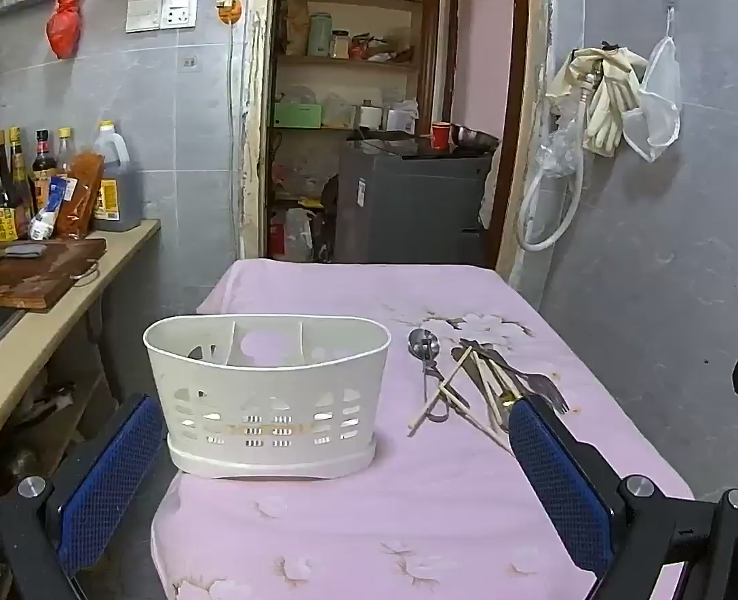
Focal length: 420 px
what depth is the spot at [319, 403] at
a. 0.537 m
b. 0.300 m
b.
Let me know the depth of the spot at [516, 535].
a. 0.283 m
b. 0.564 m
a.
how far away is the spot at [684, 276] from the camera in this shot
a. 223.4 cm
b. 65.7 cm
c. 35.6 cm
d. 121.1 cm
b.
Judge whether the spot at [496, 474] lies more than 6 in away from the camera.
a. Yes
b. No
a.
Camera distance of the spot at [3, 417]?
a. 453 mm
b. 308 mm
b.
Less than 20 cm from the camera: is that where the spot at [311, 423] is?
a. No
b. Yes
a.
